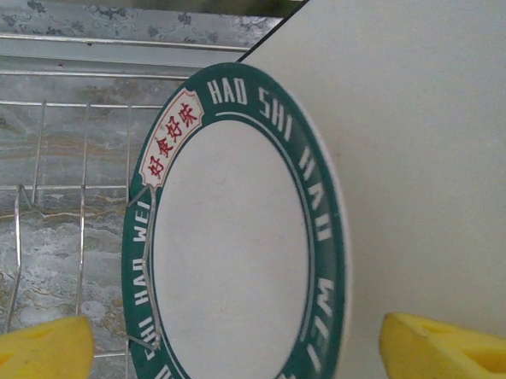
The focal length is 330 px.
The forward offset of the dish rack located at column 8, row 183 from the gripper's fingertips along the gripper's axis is 15.8 cm.
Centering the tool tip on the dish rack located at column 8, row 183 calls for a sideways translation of 16.6 cm to the left.
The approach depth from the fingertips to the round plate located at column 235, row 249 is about 5.8 cm.
